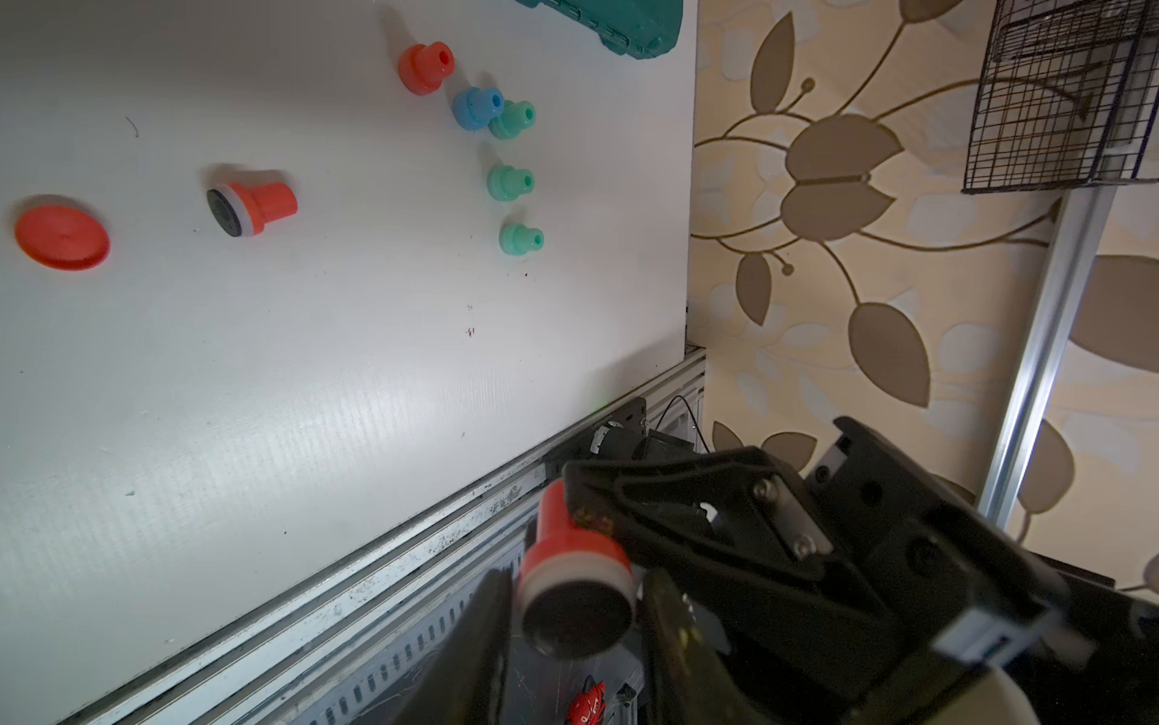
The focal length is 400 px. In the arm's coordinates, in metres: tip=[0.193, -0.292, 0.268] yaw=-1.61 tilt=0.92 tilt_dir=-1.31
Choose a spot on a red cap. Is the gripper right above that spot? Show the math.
Red cap: at (428, 61)
Spot straight below the gripper: (578, 590)
Offset right in the picture ≈ 0.109 m (measured parallel to the ground, though from here the point appears left of the landing spot)
Offset up in the picture ≈ 0.189 m
Picture right, in the arm's axes = (cos(yaw), sin(yaw)) = (cos(-1.61), sin(-1.61)) = (-0.039, -0.999)
Picture up, in the arm's axes = (-sin(yaw), cos(yaw)) = (0.999, -0.039)
Move = offset right × picture right + offset up × picture up = 0.109 × (-0.039, -0.999) + 0.189 × (0.999, -0.039) = (0.185, -0.116) m
Target = tip + move = (0.193, -0.292) + (0.185, -0.116) = (0.378, -0.408) m
Distance to move = √(0.185² + (-0.116)²) = 0.218 m
Lined up (within 0.02 m)? 0.218 ≥ 0.02, so no
